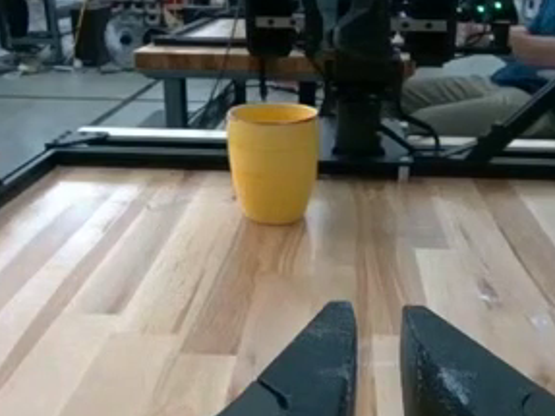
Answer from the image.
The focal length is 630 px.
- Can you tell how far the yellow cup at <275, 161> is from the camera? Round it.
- About 0.60 metres.
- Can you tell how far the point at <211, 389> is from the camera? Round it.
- About 0.39 metres.
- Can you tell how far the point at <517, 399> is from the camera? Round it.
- About 0.07 metres.
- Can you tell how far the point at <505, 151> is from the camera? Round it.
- About 0.79 metres.
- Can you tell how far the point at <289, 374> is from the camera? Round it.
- About 0.08 metres.
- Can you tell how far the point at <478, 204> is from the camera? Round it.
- About 0.68 metres.
